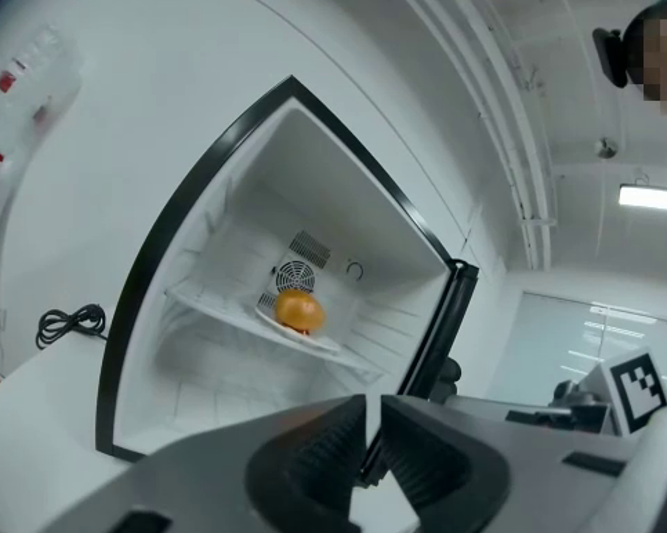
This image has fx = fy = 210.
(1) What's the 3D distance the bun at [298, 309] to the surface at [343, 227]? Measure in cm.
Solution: approximately 19.1cm
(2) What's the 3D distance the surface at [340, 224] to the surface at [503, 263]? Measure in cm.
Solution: approximately 275.5cm
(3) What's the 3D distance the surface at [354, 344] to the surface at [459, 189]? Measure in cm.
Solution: approximately 161.8cm
